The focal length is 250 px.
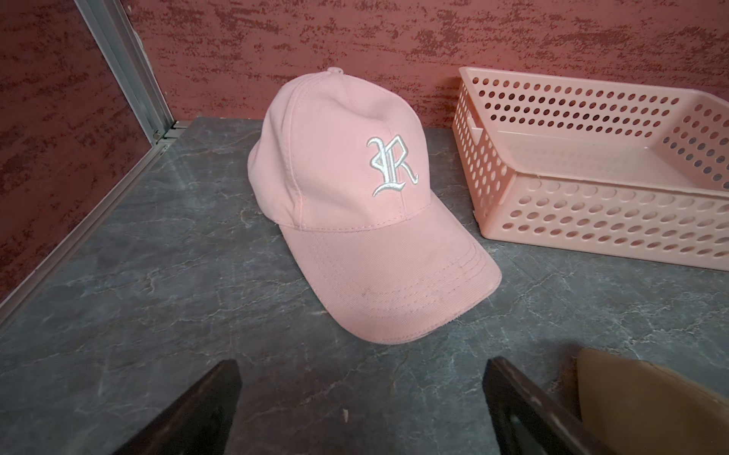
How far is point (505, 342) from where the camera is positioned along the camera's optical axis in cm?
19.0

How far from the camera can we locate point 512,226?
0.240 m

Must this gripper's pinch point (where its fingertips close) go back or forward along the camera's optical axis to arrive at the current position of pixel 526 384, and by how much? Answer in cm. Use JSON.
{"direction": "back", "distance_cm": 1.8}

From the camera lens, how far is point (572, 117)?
1.286 ft

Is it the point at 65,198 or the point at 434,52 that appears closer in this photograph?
the point at 65,198

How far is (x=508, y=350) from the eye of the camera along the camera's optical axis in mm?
186

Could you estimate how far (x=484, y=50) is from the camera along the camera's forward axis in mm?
380

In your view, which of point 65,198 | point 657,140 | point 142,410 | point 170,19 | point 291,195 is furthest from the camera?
point 657,140

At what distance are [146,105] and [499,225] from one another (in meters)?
0.500

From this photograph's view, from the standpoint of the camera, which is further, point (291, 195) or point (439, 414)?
point (291, 195)

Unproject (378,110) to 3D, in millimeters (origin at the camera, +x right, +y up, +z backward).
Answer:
(14, 93, -220)

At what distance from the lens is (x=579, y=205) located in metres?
0.218

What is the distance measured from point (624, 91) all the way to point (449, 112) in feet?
0.770

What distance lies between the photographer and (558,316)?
8.12 inches

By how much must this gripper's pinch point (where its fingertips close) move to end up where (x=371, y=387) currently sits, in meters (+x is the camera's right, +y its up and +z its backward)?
(0.006, -0.047, -0.070)

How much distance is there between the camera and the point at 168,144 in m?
0.379

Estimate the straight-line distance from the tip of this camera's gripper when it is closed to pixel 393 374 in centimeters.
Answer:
8.9

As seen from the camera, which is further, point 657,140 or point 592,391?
point 657,140

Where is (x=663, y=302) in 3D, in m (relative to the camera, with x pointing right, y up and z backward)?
(0.262, -0.062, -0.222)

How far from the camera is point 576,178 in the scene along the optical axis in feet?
0.649

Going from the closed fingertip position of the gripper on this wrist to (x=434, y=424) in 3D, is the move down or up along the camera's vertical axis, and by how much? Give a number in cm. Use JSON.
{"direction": "down", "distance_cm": 6.1}

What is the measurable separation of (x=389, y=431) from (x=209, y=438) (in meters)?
0.108

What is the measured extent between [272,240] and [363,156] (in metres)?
0.117

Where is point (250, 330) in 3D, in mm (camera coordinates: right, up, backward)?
(-80, -71, -185)

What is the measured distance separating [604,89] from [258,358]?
53.0cm

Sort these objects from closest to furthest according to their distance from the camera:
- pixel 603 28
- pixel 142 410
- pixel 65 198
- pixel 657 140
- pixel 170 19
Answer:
pixel 142 410
pixel 65 198
pixel 170 19
pixel 603 28
pixel 657 140

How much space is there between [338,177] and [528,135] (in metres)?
0.372
